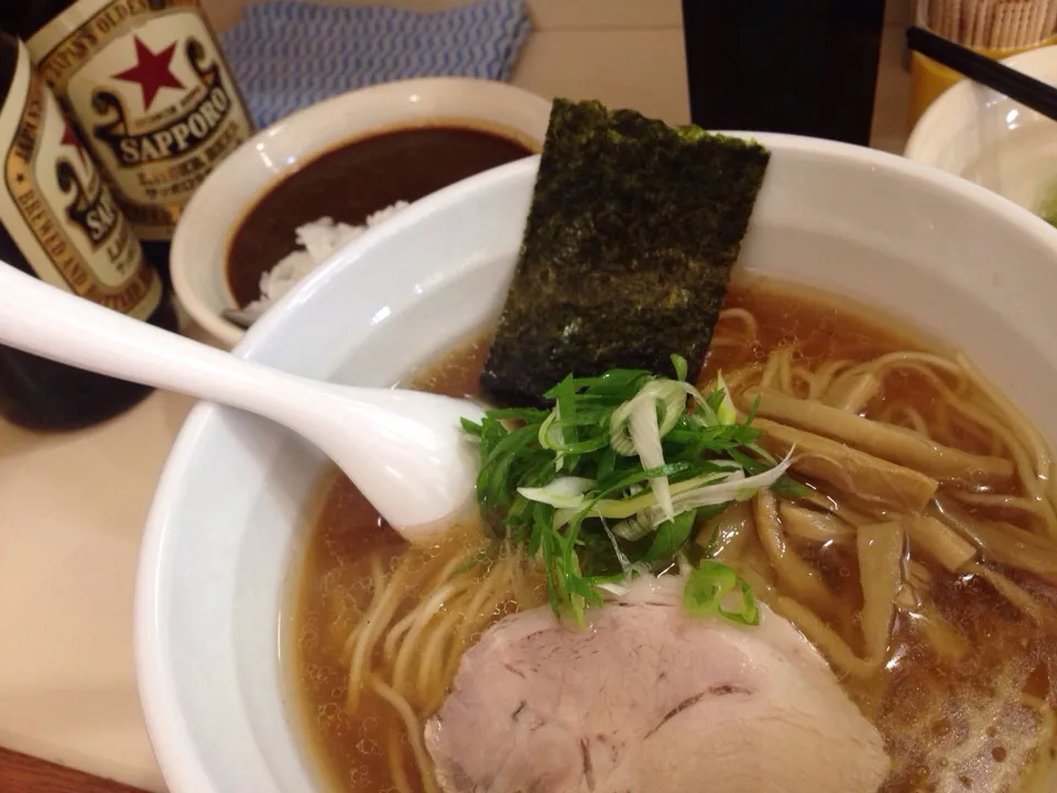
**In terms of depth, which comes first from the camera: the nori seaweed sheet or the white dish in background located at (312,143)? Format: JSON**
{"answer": "nori seaweed sheet"}

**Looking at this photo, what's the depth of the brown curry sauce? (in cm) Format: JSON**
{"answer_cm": 42.8}

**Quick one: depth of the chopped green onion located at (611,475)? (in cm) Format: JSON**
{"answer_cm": 33.0}

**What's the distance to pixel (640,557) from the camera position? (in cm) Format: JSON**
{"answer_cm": 33.4}

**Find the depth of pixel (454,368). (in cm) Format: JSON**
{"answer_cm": 37.9}

